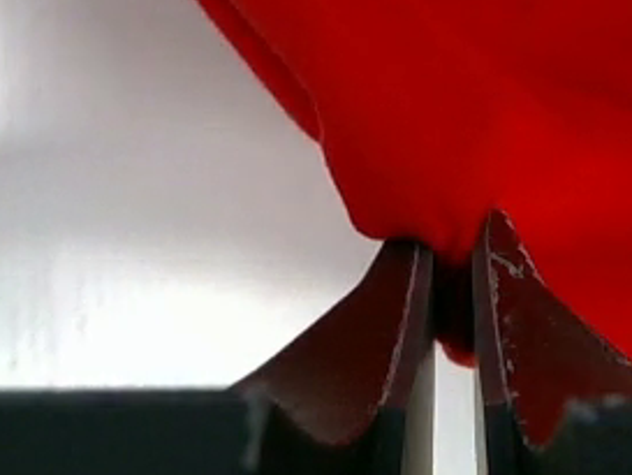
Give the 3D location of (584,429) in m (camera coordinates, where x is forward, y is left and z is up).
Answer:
(0.035, -0.010, -0.007)

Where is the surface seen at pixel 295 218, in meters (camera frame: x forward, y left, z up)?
(0.294, 0.008, 0.006)

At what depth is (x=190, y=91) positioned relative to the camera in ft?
0.892

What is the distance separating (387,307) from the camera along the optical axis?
101mm

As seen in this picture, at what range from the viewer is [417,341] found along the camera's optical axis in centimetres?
9.4

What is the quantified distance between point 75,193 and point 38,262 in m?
0.021

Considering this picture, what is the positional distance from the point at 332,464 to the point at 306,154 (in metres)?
0.251

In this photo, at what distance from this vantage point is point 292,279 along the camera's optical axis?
29.6 centimetres

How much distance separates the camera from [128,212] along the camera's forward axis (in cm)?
27.0

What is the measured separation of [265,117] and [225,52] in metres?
0.023

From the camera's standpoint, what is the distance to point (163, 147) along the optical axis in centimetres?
27.1

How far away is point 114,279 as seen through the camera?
271mm

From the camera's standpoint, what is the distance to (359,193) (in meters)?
0.144

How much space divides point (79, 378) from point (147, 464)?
248 mm

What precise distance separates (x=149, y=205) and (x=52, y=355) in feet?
0.158

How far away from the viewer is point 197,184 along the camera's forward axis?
10.92 inches

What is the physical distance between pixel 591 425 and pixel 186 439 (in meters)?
0.015

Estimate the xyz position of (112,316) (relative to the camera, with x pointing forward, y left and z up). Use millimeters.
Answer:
(273, 58, -21)
